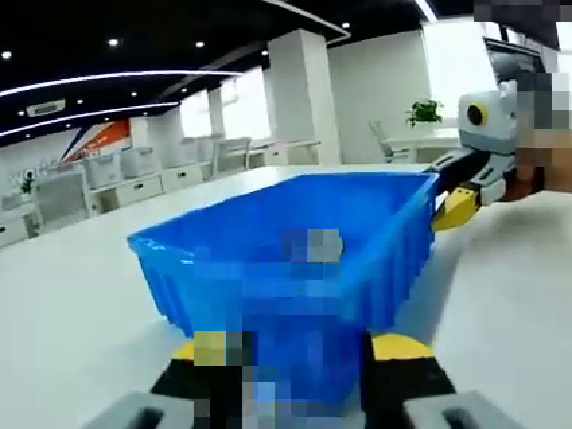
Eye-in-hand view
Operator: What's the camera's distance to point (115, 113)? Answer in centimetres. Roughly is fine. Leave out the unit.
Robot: 572
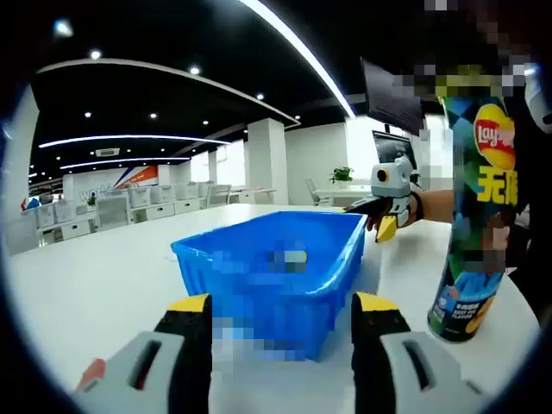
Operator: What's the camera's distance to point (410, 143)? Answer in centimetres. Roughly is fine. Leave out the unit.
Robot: 93
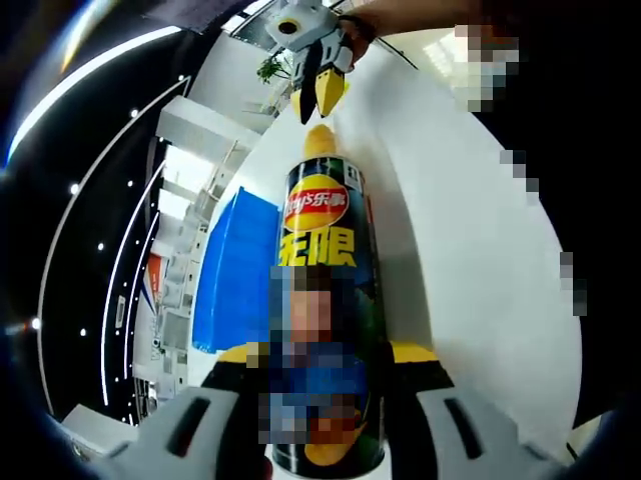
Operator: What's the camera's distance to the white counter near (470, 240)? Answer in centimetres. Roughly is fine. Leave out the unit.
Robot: 10
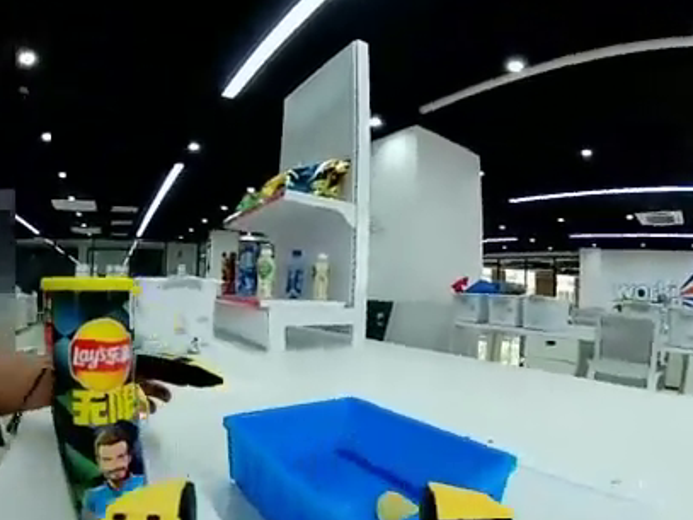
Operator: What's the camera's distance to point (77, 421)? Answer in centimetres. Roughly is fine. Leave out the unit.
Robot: 15
